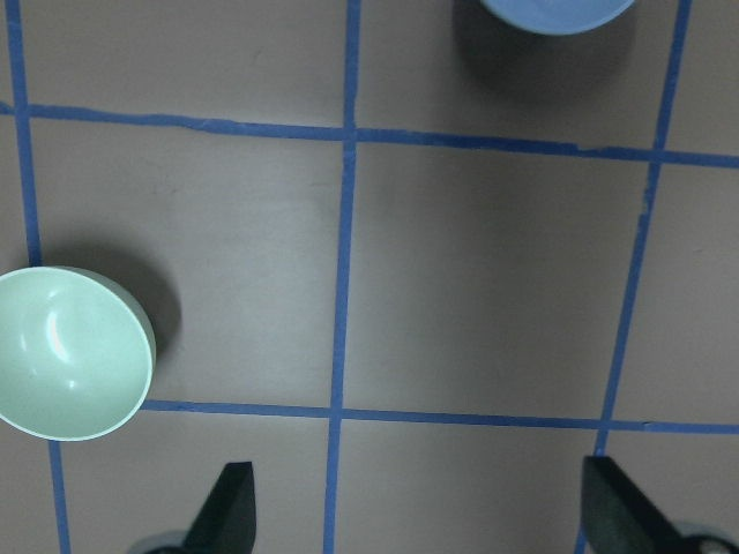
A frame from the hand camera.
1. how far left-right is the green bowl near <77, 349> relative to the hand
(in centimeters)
That's 25.1 cm left.
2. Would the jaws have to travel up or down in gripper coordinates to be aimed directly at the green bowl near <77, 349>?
Move the gripper down.
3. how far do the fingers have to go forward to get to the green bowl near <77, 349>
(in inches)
I'd say 10.5 in.
